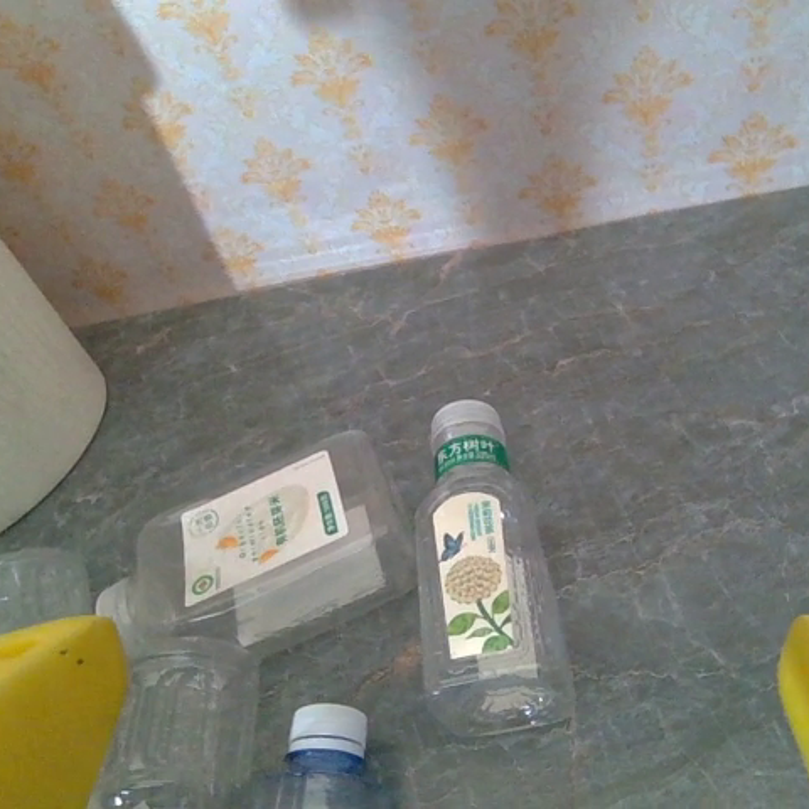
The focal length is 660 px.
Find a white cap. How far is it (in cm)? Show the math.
Location: (326, 725)
Edges: (290, 726), (365, 732)
Size in the image = sqrt((365 - 290)**2 + (732 - 726)**2) = 75 px
True size ~ 3.1 cm
Depth = focal length * true size / size in the image = 660 * 3.1 / 75 = 27.3 cm
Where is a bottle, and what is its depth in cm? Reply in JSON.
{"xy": [494, 649], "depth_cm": 25.6}
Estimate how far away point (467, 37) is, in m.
0.441
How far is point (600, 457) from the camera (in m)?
0.374
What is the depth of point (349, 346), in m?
0.503
